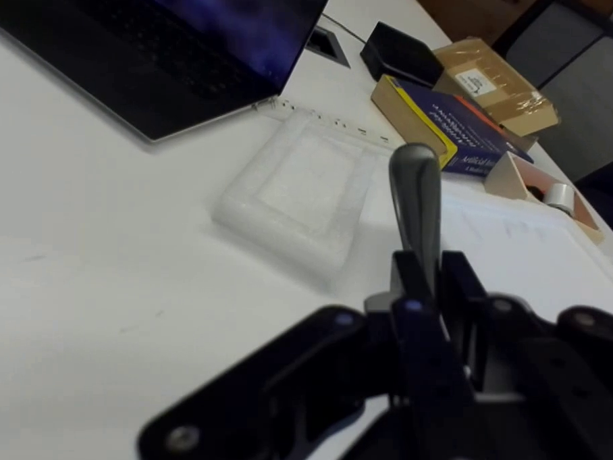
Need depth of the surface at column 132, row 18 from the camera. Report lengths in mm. About 607 millimetres from the camera.
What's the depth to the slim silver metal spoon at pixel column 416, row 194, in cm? The camera is 17.5 centimetres from the slim silver metal spoon at pixel column 416, row 194.
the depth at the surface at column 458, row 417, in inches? It's about 3.1 inches away.
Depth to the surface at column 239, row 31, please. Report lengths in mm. Estimated at 635 millimetres.
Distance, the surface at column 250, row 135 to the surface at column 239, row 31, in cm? Roughly 17.2 centimetres.
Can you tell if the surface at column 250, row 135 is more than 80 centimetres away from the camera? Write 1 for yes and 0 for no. 0
